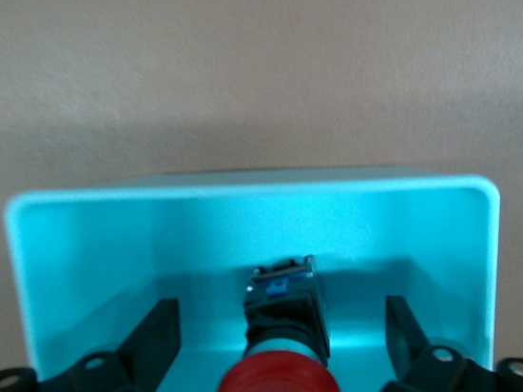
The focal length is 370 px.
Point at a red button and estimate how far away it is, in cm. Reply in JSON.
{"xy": [269, 370], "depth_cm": 11.1}
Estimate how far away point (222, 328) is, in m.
0.188
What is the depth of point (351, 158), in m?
0.175
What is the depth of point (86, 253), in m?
0.133
